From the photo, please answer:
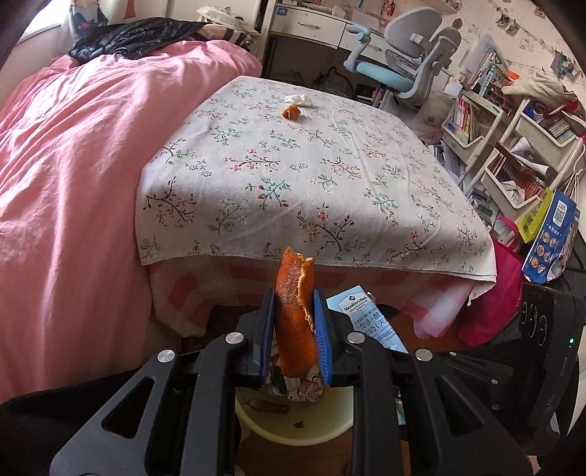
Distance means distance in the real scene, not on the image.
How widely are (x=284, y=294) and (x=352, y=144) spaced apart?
0.989ft

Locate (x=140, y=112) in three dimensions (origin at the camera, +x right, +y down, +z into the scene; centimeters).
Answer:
(-18.4, -15.4, 19.8)

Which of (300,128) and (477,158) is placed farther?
(477,158)

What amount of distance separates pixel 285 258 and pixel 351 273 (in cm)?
20.2

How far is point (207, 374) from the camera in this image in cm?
5.7

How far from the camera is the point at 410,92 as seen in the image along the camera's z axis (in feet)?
2.342

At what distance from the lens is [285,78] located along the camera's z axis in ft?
4.503

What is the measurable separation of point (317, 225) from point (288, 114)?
0.222 m

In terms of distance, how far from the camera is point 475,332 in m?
0.566

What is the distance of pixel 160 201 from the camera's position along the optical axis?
0.622 feet

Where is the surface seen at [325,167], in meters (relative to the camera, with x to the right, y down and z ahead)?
(0.040, -0.085, 0.261)

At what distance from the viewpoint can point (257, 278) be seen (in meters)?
0.339

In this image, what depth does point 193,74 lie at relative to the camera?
0.337 meters

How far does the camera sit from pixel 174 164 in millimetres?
197

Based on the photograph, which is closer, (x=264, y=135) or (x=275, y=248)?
(x=275, y=248)

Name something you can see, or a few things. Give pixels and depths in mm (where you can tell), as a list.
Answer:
- cream bin [293, 428]: 285 mm
- crumpled white tissue [299, 99]: 394 mm
- office chair [407, 55]
- pink bed [66, 183]
- floral-clothed table [311, 176]: 238 mm

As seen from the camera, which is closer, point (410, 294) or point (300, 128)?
point (300, 128)

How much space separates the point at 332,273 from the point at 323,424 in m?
0.260
